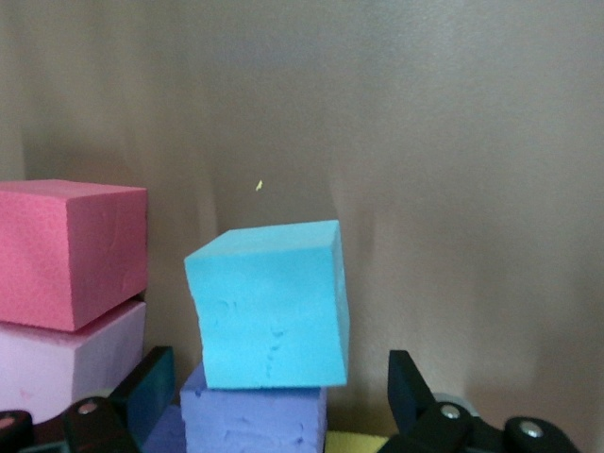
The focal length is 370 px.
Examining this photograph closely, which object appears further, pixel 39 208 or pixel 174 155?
pixel 174 155

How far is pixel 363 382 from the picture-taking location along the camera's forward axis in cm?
20.8

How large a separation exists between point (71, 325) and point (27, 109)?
132mm

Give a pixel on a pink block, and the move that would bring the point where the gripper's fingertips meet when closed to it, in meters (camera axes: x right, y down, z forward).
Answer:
(66, 363), offset (-0.097, -0.002, -0.001)

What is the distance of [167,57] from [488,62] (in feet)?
0.524

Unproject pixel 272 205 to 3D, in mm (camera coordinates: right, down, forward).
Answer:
(-18, -14, 197)

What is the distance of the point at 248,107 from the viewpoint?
0.189 m

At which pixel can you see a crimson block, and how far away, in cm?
[68,250], 15.2 cm

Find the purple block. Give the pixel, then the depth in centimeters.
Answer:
[253,420], 15.5 centimeters

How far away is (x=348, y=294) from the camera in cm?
20.0

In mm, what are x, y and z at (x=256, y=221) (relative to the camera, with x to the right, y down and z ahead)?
(-27, -5, 200)

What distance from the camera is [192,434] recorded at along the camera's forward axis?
0.525 feet

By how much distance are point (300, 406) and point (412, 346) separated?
7.9 centimetres

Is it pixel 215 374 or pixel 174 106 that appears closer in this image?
pixel 215 374

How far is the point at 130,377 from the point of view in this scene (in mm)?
123

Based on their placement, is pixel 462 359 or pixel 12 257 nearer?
pixel 12 257

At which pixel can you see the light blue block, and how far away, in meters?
[269, 307], 0.144 meters

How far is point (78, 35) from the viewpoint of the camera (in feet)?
0.637

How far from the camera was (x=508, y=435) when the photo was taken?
0.096m

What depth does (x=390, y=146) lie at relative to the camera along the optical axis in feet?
0.601

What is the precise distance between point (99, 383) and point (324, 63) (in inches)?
7.80
